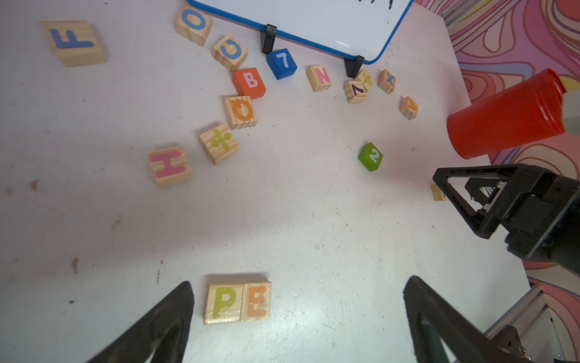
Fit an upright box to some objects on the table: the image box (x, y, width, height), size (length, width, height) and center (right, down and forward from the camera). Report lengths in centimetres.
- wooden letter block: [41, 21, 66, 46]; [3.3, 3.2, 1.5]; [-18.4, -11.0, 17.4] cm
- wooden letter block: [232, 68, 34, 31]; [3.2, 3.1, 1.5]; [-5.0, -10.5, 24.0] cm
- blue number block: [267, 49, 30, 31]; [3.2, 2.9, 1.5]; [-1.2, -14.4, 26.9] cm

